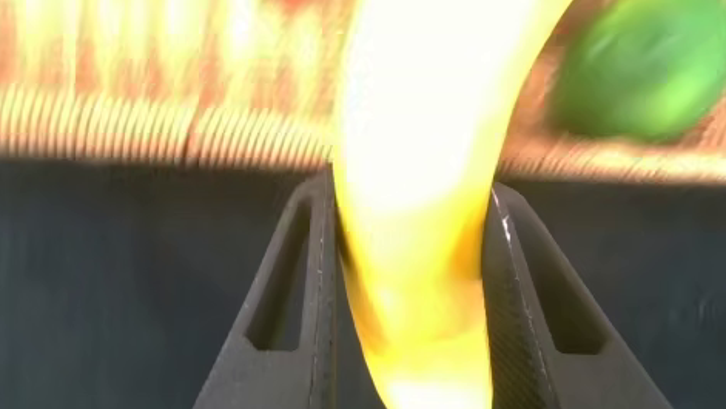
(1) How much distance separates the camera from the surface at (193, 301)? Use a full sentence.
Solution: Seen from the camera, the surface at (193, 301) lies at a depth of 24.0 centimetres.
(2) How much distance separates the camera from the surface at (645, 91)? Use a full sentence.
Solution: Seen from the camera, the surface at (645, 91) lies at a depth of 20.0 centimetres.
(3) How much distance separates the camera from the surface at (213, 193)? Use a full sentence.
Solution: Seen from the camera, the surface at (213, 193) lies at a depth of 23.9 centimetres.
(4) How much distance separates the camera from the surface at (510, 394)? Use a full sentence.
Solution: Seen from the camera, the surface at (510, 394) lies at a depth of 9.0 centimetres.
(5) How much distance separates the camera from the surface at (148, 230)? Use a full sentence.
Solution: Seen from the camera, the surface at (148, 230) lies at a depth of 23.5 centimetres.
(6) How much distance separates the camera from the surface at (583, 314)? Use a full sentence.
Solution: Seen from the camera, the surface at (583, 314) lies at a depth of 8.8 centimetres.
